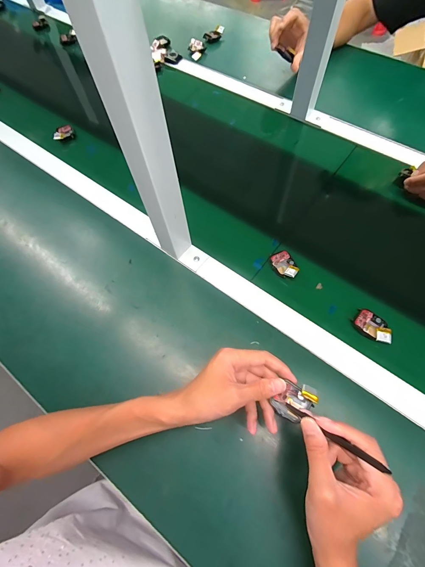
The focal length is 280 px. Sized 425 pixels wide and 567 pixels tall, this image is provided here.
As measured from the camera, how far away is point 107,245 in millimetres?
498

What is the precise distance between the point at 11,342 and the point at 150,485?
30.5 cm

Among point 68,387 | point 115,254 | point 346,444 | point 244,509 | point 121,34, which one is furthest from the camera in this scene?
point 115,254

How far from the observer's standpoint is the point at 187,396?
0.320 m

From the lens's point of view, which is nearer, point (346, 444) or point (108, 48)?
point (108, 48)

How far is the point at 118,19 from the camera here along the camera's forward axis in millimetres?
195

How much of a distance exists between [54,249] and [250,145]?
18.76 inches

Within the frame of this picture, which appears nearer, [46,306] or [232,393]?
[232,393]

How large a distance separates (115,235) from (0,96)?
582 mm

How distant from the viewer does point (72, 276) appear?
0.478 m

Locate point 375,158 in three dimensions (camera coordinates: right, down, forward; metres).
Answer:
(0.548, -0.418, 0.924)

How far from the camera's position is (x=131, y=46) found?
0.699 feet

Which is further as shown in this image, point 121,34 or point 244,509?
point 244,509

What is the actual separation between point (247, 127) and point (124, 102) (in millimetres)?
496

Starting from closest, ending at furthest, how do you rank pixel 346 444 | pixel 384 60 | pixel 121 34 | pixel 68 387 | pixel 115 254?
pixel 121 34, pixel 346 444, pixel 68 387, pixel 115 254, pixel 384 60

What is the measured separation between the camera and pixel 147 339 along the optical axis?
1.408 feet

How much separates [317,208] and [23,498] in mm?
1257

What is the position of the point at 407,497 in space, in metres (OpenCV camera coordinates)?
(0.235, 0.258, 0.331)

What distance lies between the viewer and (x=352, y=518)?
0.814 feet

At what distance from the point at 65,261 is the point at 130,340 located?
0.197m

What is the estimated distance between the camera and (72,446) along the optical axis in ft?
1.068

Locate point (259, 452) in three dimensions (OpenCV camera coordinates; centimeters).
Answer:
(6.2, 22.3, 36.4)

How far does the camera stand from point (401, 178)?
1.769 ft
